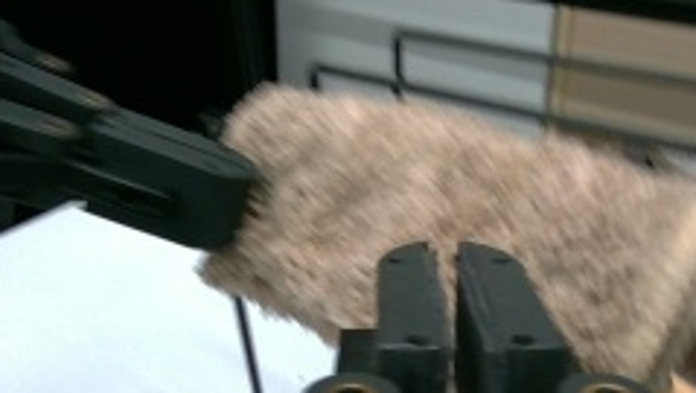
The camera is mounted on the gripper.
So how far away from us is the spot at (x=621, y=10) in this picture?
A. 376.5 cm
B. 193.5 cm
C. 99.4 cm
D. 732.6 cm
C
depth of the spot at (x=627, y=10)
A. 53.8 cm
B. 98.5 cm
B
How far is the spot at (x=170, y=132) located from the spot at (x=624, y=7)?
A. 20.5 cm
B. 98.8 cm
C. 9.3 cm
D. 45.0 cm
B
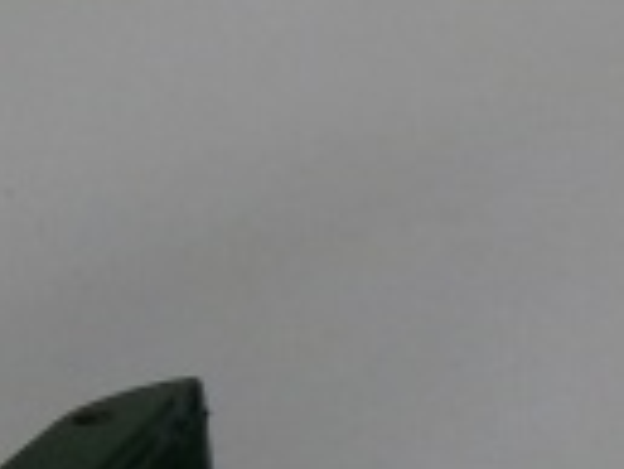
So how far away from us is the spot at (x=142, y=326) in this picture?
A. 7.8 cm
B. 16.5 cm
B
depth of the spot at (x=244, y=287)
A. 32.8 cm
B. 64.2 cm
C. 16.8 cm
C
How far is the spot at (x=582, y=142) located from the spot at (x=244, y=287)?
A. 6.4 cm
B. 13.2 cm
A
